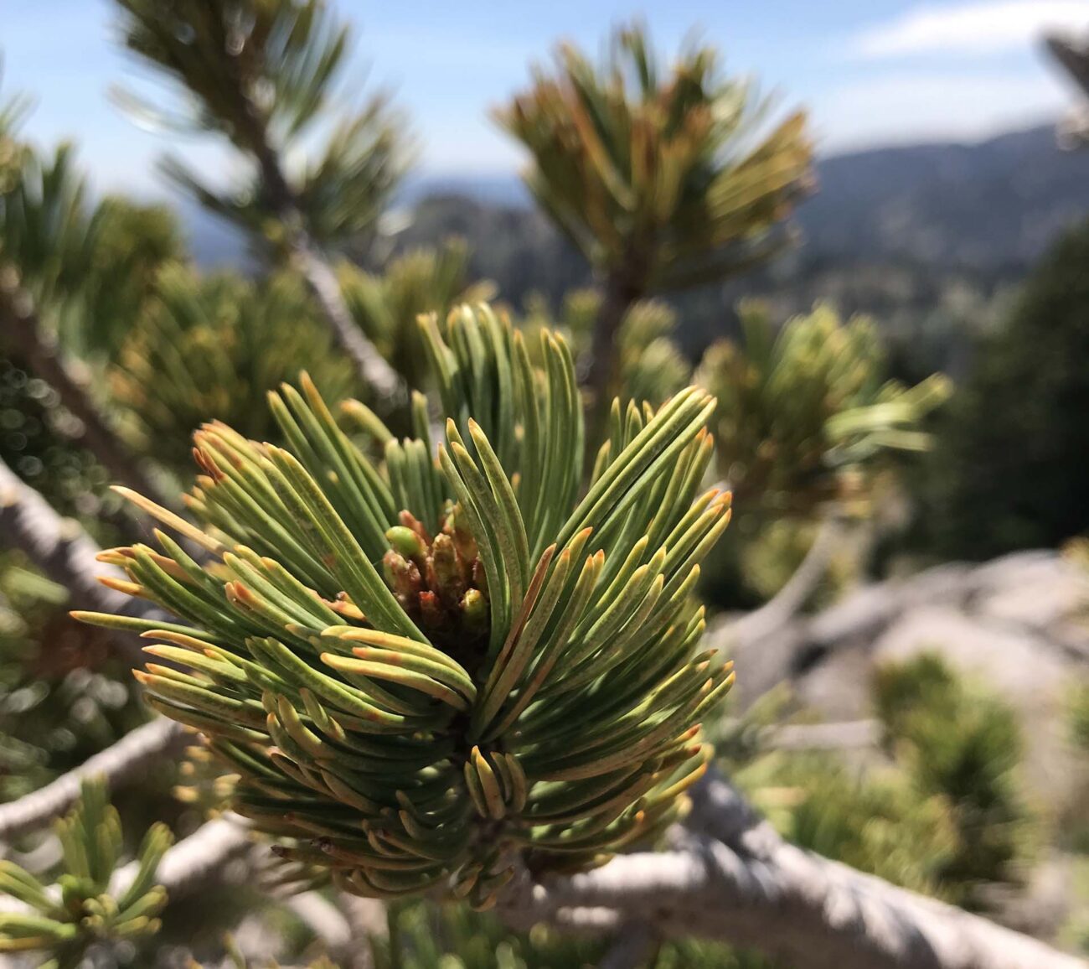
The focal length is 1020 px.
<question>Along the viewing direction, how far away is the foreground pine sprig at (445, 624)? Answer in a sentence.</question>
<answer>From the look of it, the foreground pine sprig at (445, 624) is 145 millimeters from the camera.</answer>
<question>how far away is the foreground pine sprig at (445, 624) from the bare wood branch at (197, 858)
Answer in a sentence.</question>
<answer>The distance from the bare wood branch at (197, 858) to the foreground pine sprig at (445, 624) is 75 millimeters.</answer>
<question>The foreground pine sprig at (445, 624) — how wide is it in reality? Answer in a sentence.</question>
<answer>In reality, the foreground pine sprig at (445, 624) is 79 millimeters wide.</answer>
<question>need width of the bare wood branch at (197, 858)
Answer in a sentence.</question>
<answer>The bare wood branch at (197, 858) is roughly 9 millimeters across.</answer>
